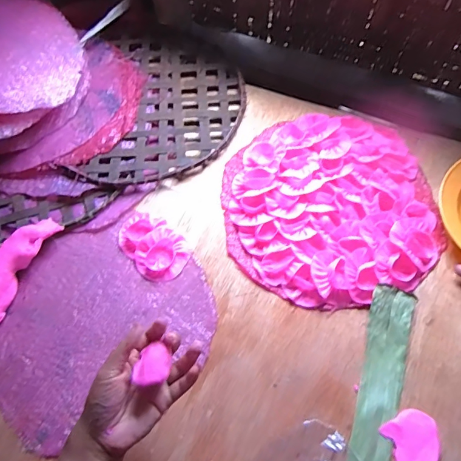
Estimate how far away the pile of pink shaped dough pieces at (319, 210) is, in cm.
63.6
